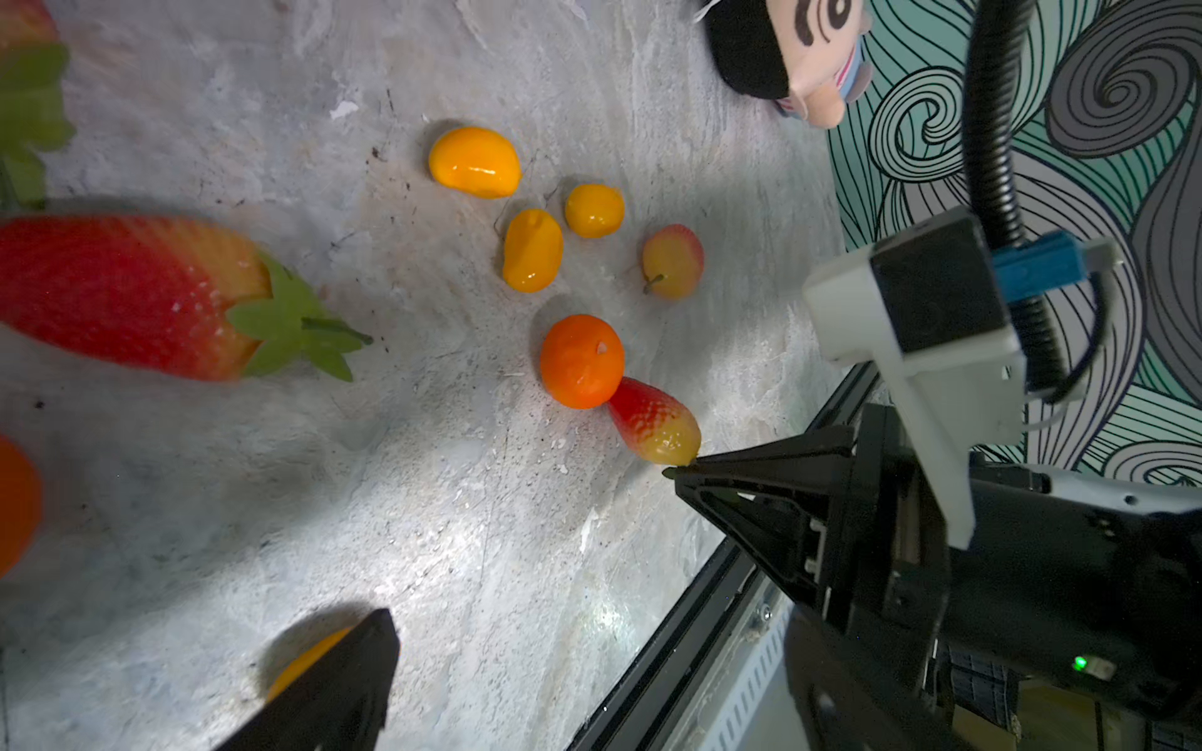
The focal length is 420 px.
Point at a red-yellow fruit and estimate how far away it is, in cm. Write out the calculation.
Location: (675, 260)
Edge pixels: (641, 262), (705, 262)
Span in pixels = 705 − 641 = 64 px
True span ≈ 3.9 cm
Distance from the camera = focal length × true span / span in pixels = 420 × 3.9 / 64 = 25.6 cm
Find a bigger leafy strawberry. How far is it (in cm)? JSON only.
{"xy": [131, 296], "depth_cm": 10.0}
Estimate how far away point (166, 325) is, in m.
0.10
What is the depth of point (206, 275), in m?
0.11
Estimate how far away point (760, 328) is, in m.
0.36
